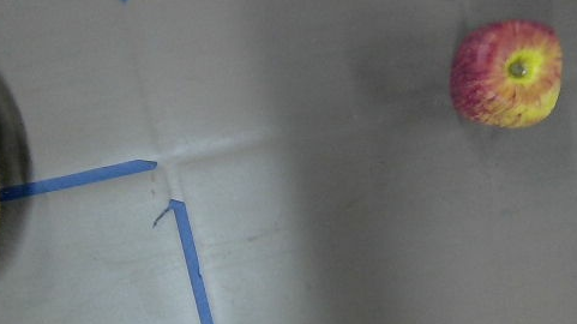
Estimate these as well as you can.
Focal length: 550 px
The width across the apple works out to 2.6 in.
